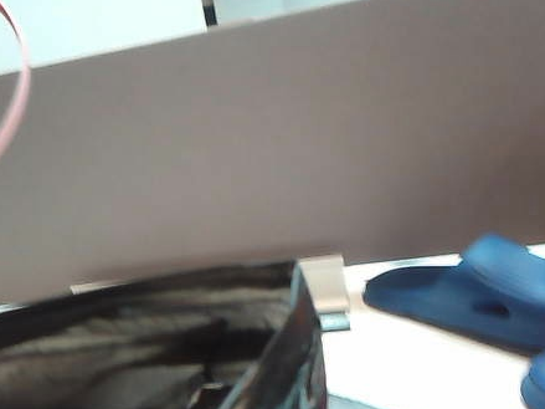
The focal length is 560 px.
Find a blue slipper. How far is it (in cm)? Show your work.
Position in the image: (507, 296)
Endpoints: (478, 338), (508, 240)
Span in pixels = sqrt((508 - 478)**2 + (338 - 240)**2) = 102 px
True span ~ 10.4 cm
Distance from the camera = focal length * true span / span in pixels = 560 * 10.4 / 102 = 57.1 cm
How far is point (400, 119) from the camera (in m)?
0.655
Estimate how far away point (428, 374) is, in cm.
53.1
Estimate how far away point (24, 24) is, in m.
2.014
